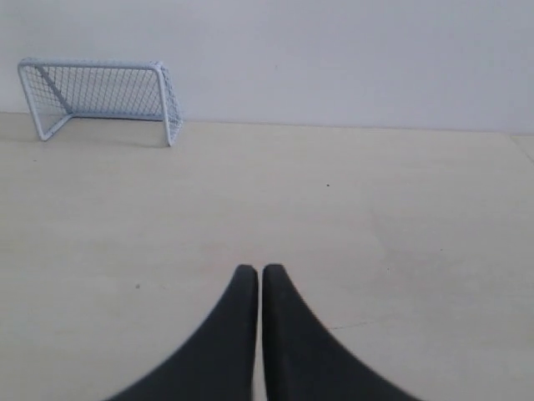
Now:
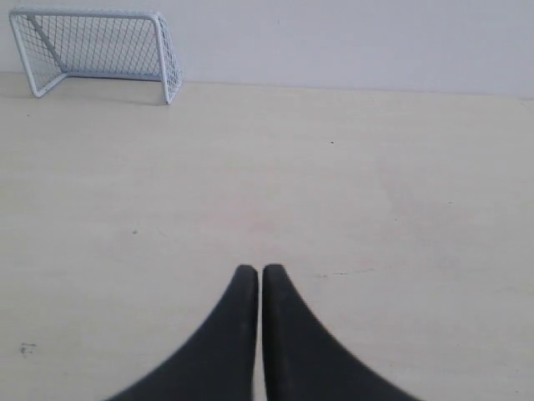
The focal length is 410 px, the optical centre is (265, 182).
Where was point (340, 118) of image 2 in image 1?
[335, 159]
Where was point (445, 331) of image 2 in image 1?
[434, 389]
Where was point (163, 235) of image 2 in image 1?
[165, 288]
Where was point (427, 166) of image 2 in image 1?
[419, 211]
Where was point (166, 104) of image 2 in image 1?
[168, 146]
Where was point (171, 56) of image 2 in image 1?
[173, 100]
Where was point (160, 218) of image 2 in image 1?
[162, 270]
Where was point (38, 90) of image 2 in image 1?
[45, 134]
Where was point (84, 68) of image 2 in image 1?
[89, 109]
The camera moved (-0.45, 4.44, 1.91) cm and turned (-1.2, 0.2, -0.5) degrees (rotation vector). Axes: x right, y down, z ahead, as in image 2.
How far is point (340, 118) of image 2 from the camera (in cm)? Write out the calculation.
Match in image 1: (335, 159)
Lens distortion: small
Without the rotation = (335, 159) rotated by (1.2, -0.2, 0.5) degrees = (334, 151)
Parallax in y = 151 − 118 = 33 px
Pixels from centre = 151 − 182 = -31 px
Depth = (focal length × move down − pixels from centre × move ahead) ÷ parallax = (410 × 4.44 − (-31) × 1.91) ÷ 33 = (1820.4 − (-59.21)) ÷ 33 = 1879.61 ÷ 33 = 57.0 cm
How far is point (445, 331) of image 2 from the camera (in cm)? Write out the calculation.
Match in image 1: (434, 389)
Lens distortion: small
Without the rotation = (434, 389) rotated by (1.2, -0.2, 0.5) degrees = (429, 379)
Parallax in y = 379 − 331 = 48 px
Pixels from centre = 379 − 182 = 197 px
Depth = (focal length × move down − pixels from centre × move ahead) ÷ parallax = (410 × 4.44 − 197 × 1.91) ÷ 48 = (1820.4 − 376.27) ÷ 48 = 1444.13 ÷ 48 = 30.1 cm
